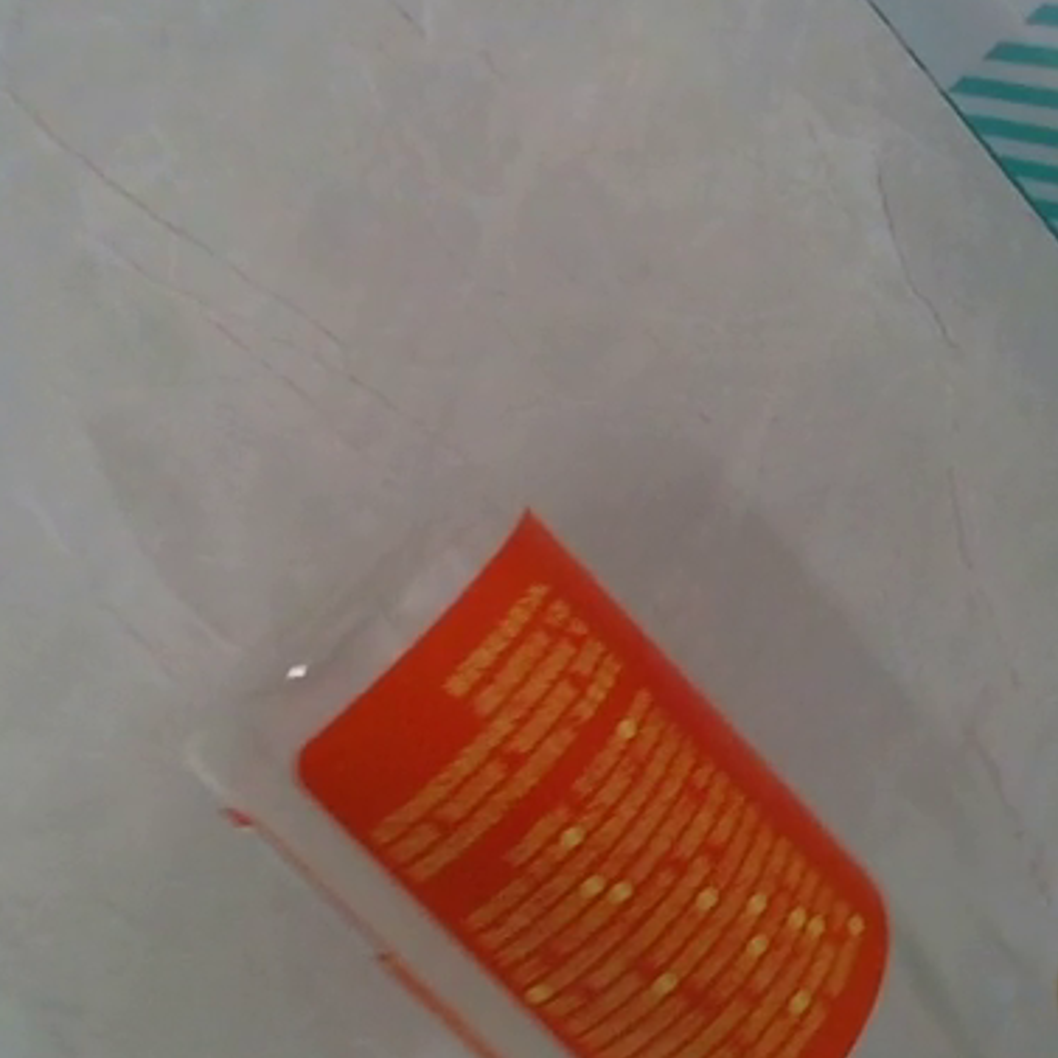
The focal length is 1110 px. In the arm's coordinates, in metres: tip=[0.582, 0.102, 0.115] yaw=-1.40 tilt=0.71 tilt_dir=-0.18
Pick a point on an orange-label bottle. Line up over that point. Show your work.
Orange-label bottle: at (593, 888)
Going straight down, the gripper lands at: (421, 904)
Offset right in the image: about 0.019 m
Offset up in the image: about 0.001 m
Image right, in the arm's axes = (cos(yaw), sin(yaw)) = (cos(-1.40), sin(-1.40)) = (0.170, -0.985)
Image up, in the arm's axes = (-sin(yaw), cos(yaw)) = (0.985, 0.170)
Move = offset right * image right + offset up * image up = 0.019 * (0.170, -0.985) + 0.001 * (0.985, 0.170) = (0.004, -0.019) m
Target = tip + move = (0.582, 0.102) + (0.004, -0.019) = (0.586, 0.083) m
Distance to move = sqrt(0.004^2 + (-0.019)^2) = 0.019 m
Lined up before moving (within 0.02 m)? 0.019 < 0.02, so yes
